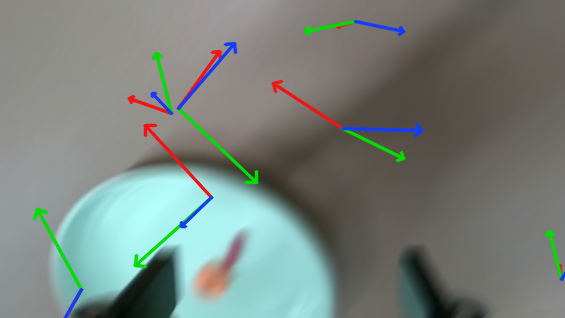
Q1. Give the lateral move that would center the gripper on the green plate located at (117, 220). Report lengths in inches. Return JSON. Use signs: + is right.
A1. {"right_in": -5.1}

